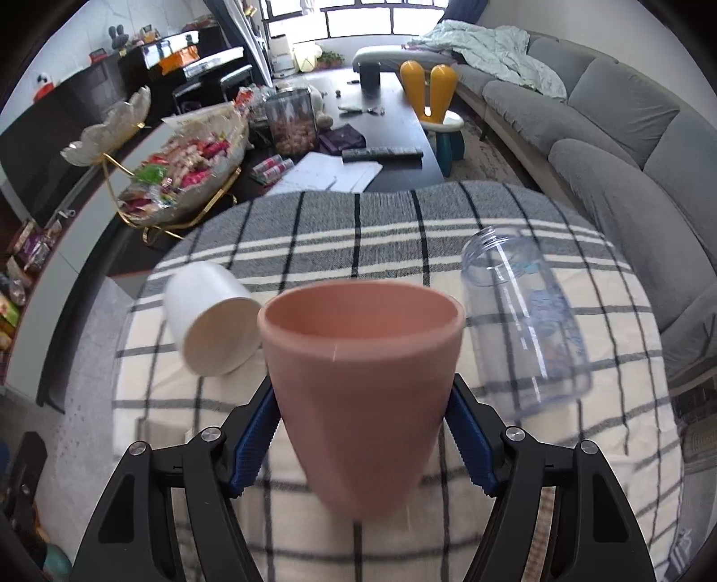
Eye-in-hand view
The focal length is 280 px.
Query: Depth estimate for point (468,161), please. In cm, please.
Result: It's about 117.6 cm away.
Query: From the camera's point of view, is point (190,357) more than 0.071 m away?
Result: yes
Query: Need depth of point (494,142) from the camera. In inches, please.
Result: 50.1 in from the camera.
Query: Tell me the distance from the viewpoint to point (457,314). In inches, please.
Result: 3.4 in.
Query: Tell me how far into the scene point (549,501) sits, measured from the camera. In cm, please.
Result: Somewhere near 10.5 cm.
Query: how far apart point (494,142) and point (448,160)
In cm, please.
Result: Best guess: 56.3 cm.
